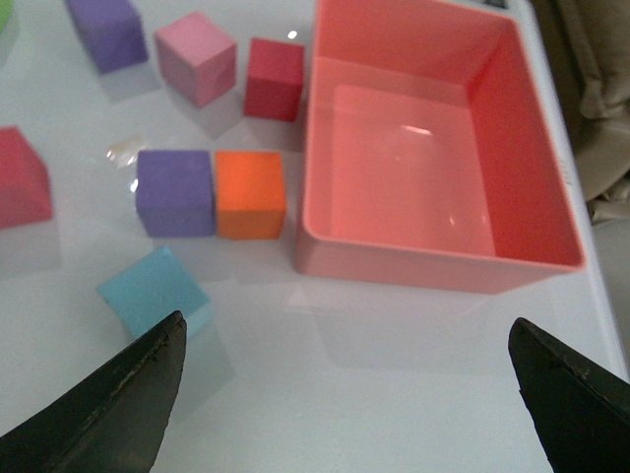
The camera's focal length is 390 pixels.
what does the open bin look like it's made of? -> smooth, shiny plastic
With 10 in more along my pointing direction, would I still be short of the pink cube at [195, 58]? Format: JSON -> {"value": true}
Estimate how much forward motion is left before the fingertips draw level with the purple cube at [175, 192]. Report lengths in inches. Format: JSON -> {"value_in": 8.2}
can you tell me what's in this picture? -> several colorful cubes and an empty reddish-pink bin sit on a pale tabletop, with dark gripper fingers poking in at the bottom corners.
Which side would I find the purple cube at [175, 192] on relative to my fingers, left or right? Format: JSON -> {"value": "left"}
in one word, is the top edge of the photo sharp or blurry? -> blurry
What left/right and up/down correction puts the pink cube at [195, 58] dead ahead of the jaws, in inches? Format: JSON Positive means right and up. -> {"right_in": -5.0, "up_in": 1.3}
